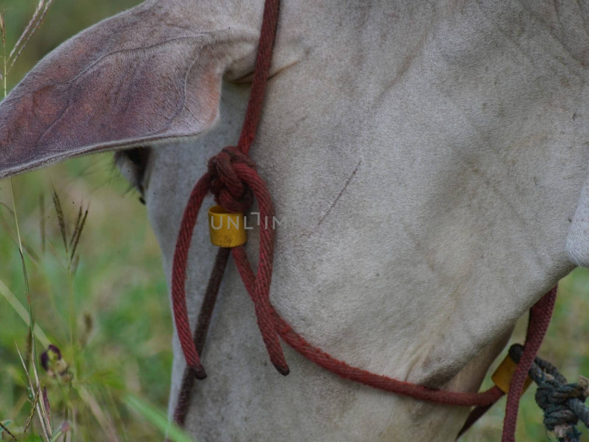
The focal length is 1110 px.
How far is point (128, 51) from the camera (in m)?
0.667
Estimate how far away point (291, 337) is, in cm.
70.3
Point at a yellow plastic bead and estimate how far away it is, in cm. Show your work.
Position in the image: (226, 227)
Edge pixels: (209, 209), (242, 245)
Span in the image = √((242 − 209)² + (245 − 209)²) = 49 px
Physical span ≈ 3.2 cm
Distance from the camera = focal length × physical span ÷ span in the image = 1110 × 3.2 ÷ 49 = 72.5 cm
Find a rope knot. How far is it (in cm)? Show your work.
Position in the image: (230, 179)
Edge pixels: (225, 147), (235, 211)
Span in the image = √((235 − 225)² + (211 − 147)²) = 65 px
Physical span ≈ 4.1 cm
Distance from the camera = focal length × physical span ÷ span in the image = 1110 × 4.1 ÷ 65 = 70.0 cm
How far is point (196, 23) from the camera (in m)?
0.676
